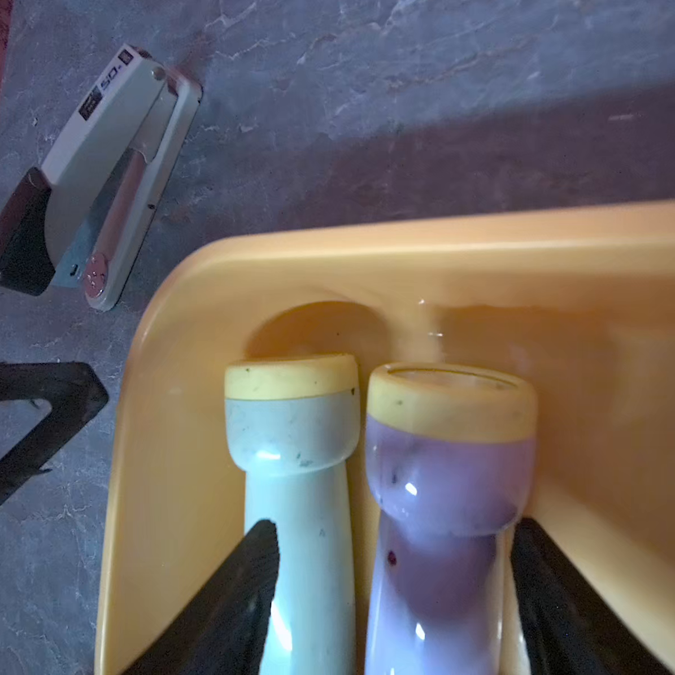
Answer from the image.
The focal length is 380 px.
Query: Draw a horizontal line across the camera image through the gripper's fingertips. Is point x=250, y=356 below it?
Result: No.
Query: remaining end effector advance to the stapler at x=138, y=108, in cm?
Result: 17.0 centimetres from the fingertips.
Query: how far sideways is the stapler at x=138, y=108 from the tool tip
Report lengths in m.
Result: From here, 0.138 metres left.
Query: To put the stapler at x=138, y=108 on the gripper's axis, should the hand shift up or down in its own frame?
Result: It's up in the gripper's frame.
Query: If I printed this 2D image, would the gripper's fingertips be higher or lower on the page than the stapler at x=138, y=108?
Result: In the 2D image, the gripper's fingertips appear lower than the stapler at x=138, y=108.
